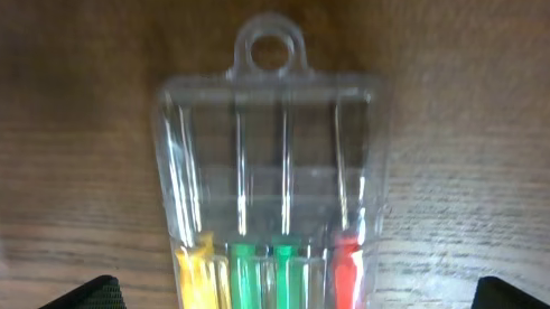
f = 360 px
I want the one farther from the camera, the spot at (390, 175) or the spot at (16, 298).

the spot at (16, 298)

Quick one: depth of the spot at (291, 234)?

13.7 cm

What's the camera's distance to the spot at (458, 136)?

12.3 cm

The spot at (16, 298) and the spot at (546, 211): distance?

22.2 cm

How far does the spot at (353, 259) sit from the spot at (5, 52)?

14.3 cm

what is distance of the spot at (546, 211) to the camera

13.0 cm

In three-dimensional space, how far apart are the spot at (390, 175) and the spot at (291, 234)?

4.3 cm

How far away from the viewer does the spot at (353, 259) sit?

14.0 cm

